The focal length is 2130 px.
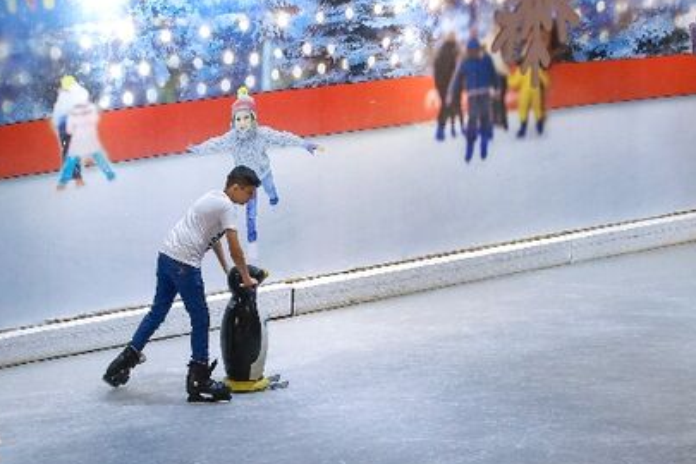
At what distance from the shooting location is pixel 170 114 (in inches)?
555

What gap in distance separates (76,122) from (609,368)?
12.3 feet

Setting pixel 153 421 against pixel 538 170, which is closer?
pixel 153 421

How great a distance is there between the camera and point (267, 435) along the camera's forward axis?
1224 cm

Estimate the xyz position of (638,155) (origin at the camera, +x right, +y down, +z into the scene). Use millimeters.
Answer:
(2226, -586, 16459)

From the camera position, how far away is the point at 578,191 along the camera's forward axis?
16211 mm

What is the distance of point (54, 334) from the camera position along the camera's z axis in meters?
13.9

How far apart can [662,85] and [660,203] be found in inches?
36.9

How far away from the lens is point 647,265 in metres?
16.1

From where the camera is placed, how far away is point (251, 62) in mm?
14391

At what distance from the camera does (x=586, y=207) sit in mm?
16275

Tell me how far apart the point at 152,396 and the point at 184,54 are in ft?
7.90

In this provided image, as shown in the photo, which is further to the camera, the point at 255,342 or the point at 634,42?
the point at 634,42

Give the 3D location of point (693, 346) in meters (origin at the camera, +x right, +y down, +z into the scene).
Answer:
(2.24, 0.74, 13.89)

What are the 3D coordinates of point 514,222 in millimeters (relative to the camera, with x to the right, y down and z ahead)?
(1244, -70, 15978)

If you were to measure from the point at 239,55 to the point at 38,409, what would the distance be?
294 cm

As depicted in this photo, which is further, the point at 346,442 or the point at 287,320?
the point at 287,320

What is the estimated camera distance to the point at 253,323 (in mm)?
13003

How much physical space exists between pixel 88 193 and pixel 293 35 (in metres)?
1.82

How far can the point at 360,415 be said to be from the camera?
1260 centimetres

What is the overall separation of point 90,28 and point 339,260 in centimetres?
267
